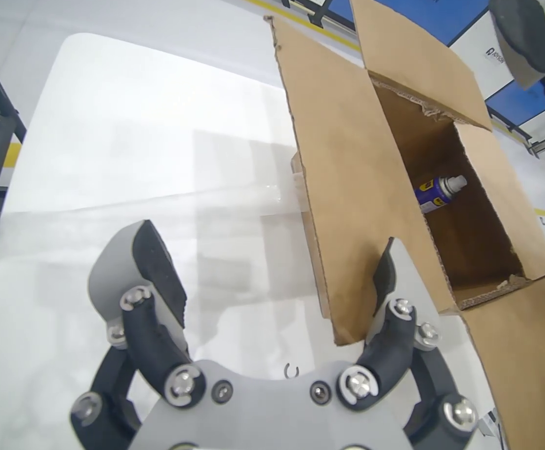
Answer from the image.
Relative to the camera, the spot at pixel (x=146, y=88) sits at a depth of 30.5 centimeters.
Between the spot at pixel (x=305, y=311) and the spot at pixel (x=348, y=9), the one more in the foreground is the spot at pixel (x=305, y=311).
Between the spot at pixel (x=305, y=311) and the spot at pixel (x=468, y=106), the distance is 37.8 centimeters.
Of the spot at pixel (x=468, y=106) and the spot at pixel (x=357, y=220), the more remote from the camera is the spot at pixel (x=468, y=106).
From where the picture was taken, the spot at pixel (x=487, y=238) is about 31.0 centimeters away.
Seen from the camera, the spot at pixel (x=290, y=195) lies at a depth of 34.4 centimeters.
